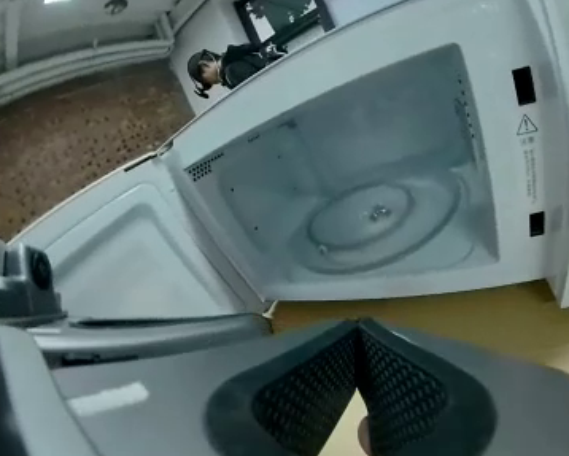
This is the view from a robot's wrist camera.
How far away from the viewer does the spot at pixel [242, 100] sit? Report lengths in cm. around 19.1 centimeters
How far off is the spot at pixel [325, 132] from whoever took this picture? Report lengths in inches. around 17.1 inches
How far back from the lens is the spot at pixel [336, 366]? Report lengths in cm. around 9.2 centimeters
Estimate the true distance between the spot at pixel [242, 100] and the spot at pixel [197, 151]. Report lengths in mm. around 84 millimeters
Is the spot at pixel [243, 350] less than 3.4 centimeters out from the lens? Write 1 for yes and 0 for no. 0
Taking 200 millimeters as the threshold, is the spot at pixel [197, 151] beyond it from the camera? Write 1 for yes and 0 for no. 1
